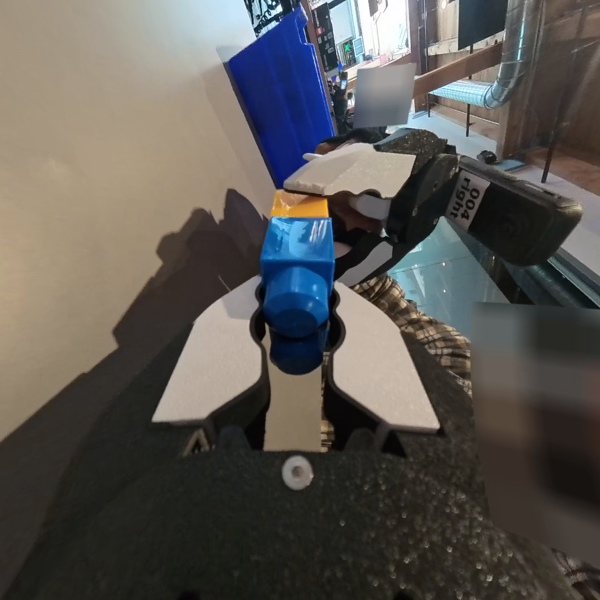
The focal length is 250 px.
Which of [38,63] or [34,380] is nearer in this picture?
[34,380]

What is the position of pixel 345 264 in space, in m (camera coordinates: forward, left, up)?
(0.197, -0.036, 0.028)

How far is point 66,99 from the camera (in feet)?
0.377

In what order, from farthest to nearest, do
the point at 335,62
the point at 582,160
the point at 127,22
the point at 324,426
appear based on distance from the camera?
the point at 582,160, the point at 335,62, the point at 324,426, the point at 127,22

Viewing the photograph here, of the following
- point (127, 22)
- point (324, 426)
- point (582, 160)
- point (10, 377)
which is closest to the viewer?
point (10, 377)

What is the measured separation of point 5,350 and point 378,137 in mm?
213

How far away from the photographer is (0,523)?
0.234ft

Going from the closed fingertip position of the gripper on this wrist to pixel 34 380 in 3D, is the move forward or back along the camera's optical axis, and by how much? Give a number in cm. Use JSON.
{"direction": "back", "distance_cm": 5.9}

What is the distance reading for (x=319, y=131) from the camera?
0.354m

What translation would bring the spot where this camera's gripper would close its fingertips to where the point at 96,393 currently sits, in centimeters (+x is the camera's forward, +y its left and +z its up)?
(-4.3, 8.1, -4.7)

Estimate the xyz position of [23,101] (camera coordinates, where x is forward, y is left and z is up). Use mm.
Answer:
(99, 109, 78)

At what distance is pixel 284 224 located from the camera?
0.120 m

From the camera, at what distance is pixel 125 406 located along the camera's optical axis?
0.064 m

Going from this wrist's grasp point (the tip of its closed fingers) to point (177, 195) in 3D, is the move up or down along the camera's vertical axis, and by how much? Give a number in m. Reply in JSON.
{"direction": "up", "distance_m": 0.062}

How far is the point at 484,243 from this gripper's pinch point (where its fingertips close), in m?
0.152

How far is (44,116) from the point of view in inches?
4.13

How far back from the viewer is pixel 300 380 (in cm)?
31.8

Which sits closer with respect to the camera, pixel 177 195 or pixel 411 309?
pixel 177 195

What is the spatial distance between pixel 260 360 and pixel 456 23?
7.328m

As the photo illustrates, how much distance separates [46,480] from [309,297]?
10.6 cm

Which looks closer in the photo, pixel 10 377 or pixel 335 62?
pixel 10 377

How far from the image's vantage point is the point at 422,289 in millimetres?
2876

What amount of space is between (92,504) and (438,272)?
3.206m

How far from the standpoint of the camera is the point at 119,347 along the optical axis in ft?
0.372

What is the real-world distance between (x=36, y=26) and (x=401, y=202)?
216 millimetres

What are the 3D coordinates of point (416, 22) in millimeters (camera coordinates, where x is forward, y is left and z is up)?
(4919, -2269, 5414)

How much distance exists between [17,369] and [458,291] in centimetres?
314.2
